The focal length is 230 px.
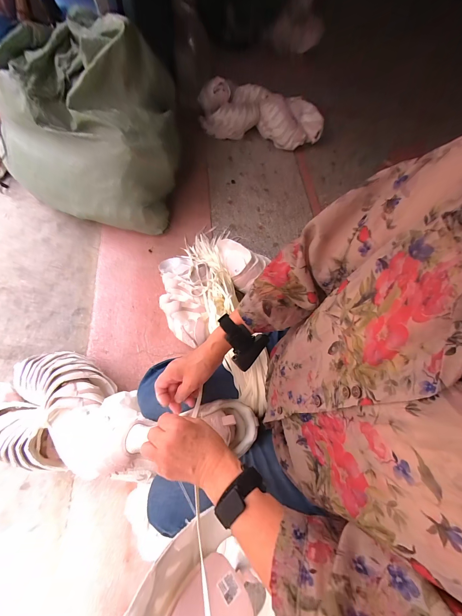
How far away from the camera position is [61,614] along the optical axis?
2.031 ft

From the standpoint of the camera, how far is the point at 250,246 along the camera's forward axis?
1.148 m

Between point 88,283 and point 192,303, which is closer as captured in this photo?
point 192,303

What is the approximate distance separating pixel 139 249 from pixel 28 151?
50.7 cm

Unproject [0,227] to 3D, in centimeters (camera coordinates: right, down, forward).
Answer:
(-109.6, -38.2, 111.4)

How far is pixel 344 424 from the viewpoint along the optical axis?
0.252 meters

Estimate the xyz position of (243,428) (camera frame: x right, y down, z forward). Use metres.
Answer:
(0.024, 0.234, 0.452)

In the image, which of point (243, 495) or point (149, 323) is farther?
point (149, 323)

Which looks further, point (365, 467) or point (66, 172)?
point (66, 172)

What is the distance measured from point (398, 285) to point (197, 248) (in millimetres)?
970

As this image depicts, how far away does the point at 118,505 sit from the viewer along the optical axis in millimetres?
715

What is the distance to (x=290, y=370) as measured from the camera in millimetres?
336

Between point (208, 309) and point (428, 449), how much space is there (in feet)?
2.166

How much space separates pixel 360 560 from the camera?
0.201 meters

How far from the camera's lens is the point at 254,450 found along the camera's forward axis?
1.341ft

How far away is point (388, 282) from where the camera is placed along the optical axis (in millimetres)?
207

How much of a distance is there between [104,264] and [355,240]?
40.98 inches

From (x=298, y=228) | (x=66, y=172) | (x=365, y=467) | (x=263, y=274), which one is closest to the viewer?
(x=365, y=467)

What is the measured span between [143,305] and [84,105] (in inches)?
28.13

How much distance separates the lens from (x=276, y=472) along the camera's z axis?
1.259 ft

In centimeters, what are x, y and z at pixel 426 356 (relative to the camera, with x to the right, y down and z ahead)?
(14.8, 3.7, 17.7)

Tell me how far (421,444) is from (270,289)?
0.233 m

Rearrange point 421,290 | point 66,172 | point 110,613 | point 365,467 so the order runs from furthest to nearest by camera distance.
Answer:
point 66,172
point 110,613
point 365,467
point 421,290
